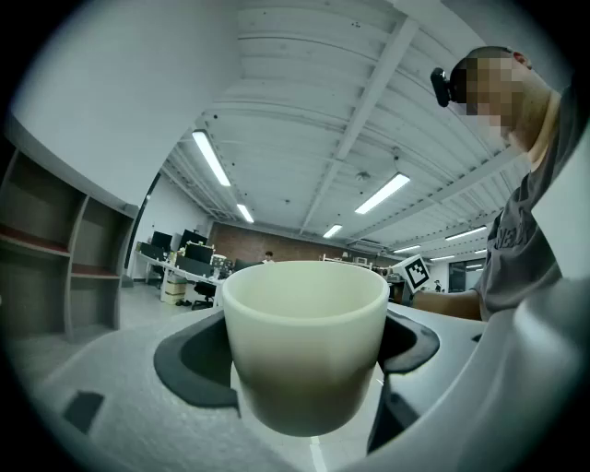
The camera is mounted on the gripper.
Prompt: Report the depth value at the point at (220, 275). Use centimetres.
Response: Approximately 240.9 centimetres.

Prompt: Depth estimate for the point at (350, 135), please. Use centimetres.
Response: The camera is 130.2 centimetres from the point at (350, 135).

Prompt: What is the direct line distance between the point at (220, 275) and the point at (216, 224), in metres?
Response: Somewhere around 3.634 metres.

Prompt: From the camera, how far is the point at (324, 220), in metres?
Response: I'd say 4.551 metres.

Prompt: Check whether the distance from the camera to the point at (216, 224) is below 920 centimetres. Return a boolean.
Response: true

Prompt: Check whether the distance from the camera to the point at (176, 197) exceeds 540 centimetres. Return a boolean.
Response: false

